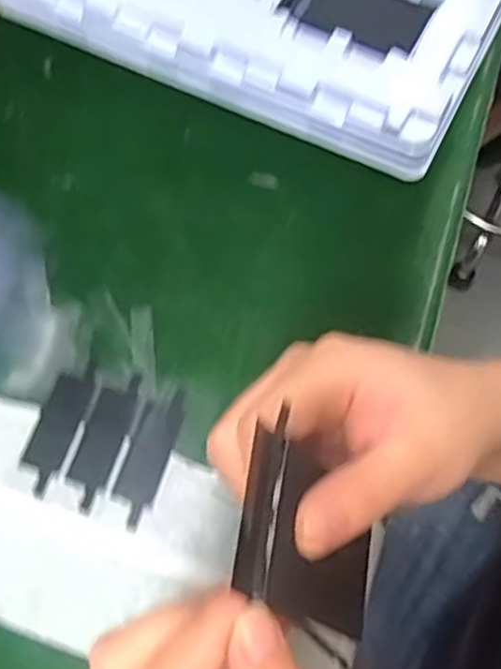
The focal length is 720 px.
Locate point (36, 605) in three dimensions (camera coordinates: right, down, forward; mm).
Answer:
(-91, 115, 299)

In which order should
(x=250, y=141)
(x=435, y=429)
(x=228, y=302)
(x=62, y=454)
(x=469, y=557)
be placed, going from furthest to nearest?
(x=469, y=557) → (x=250, y=141) → (x=228, y=302) → (x=62, y=454) → (x=435, y=429)

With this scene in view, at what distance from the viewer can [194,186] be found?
39.6cm

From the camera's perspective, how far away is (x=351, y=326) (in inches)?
14.25

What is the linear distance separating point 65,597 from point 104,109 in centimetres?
26.6

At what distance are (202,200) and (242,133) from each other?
5.3cm

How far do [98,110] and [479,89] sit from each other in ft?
0.721

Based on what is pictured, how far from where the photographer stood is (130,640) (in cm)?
20.4

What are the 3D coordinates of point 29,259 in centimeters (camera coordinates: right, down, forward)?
(-11.4, -3.8, 36.8)

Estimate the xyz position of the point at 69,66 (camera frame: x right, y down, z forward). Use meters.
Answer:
(-0.108, -0.159, 0.431)

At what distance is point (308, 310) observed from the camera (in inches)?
14.32

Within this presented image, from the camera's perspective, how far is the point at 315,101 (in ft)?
1.297

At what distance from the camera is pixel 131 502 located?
321 millimetres

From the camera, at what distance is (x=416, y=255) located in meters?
0.379

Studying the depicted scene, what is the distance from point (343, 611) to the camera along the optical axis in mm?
261

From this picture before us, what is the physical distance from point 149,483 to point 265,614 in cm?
14.0

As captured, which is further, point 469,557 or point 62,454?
point 469,557

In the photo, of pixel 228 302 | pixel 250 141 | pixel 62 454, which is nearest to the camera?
pixel 62 454

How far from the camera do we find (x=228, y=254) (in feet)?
1.240

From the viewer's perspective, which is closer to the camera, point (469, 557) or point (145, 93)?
point (145, 93)

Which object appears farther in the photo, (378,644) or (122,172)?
(378,644)

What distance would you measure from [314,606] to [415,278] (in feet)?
0.598

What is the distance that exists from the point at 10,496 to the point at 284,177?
0.218m
